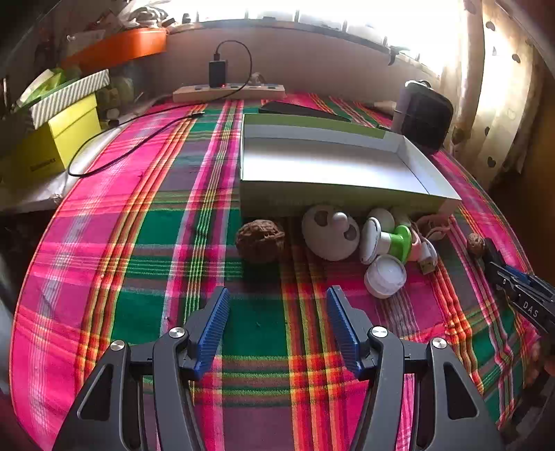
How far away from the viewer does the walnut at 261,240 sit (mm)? 127 mm
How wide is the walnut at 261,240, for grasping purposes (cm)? 3.0 cm
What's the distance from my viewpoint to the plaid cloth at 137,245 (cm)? 14.1 cm
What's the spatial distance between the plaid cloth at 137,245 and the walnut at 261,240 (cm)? 10.0 cm
